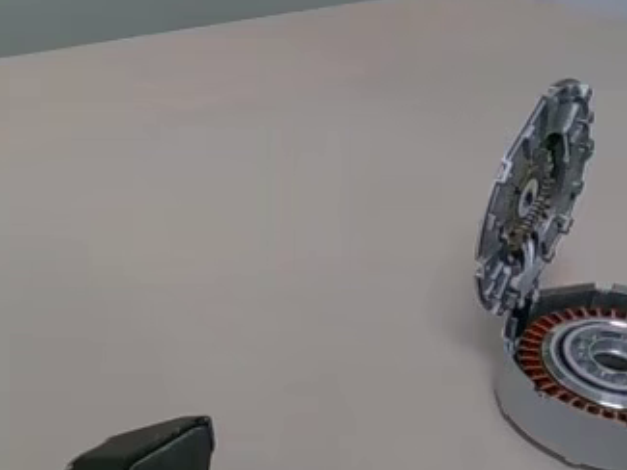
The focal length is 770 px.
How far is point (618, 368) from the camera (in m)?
0.28
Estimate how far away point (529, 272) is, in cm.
29.0
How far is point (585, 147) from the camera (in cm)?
28.7
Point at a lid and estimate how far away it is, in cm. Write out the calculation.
Pixel: (541, 178)
Opposite edges: (498, 312), (572, 79)
Span in pixels = √((572 − 498)² + (312 − 79)²) = 244 px
Physical span ≈ 8.4 cm
Distance from the camera = focal length × physical span / span in pixels = 770 × 8.4 / 244 = 26.5 cm
